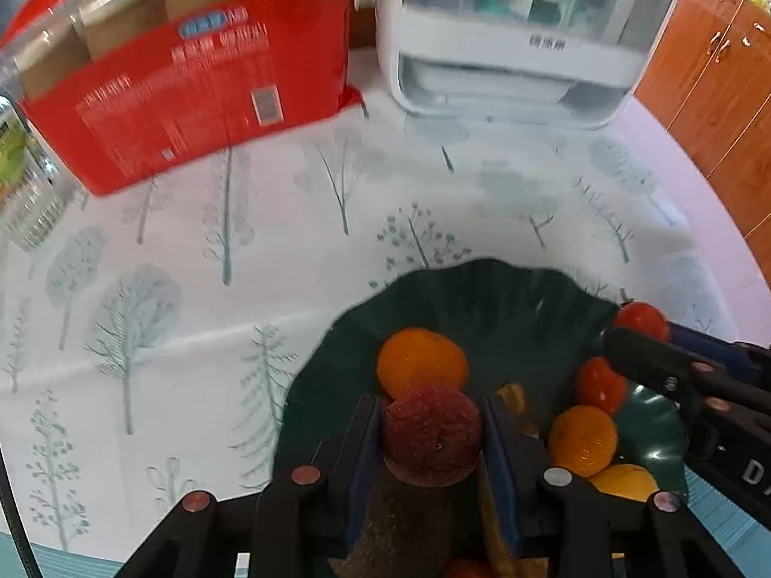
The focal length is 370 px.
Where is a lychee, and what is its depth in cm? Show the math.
Location: (432, 433)
Endpoints: (381, 433), (481, 438)
Size in pixels = sqrt((481 - 381)^2 + (438 - 433)^2) = 100 px
Actual size: about 2.8 cm
Distance = focal length * actual size / size in pixels = 370 * 2.8 / 100 = 10.4 cm
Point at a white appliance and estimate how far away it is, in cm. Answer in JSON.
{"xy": [524, 27], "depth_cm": 21.4}
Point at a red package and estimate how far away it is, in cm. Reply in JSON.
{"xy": [188, 104], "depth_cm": 21.3}
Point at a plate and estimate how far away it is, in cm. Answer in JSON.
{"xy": [487, 291], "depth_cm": 21.8}
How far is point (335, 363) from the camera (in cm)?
18.8
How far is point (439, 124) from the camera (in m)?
0.312
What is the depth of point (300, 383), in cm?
17.9
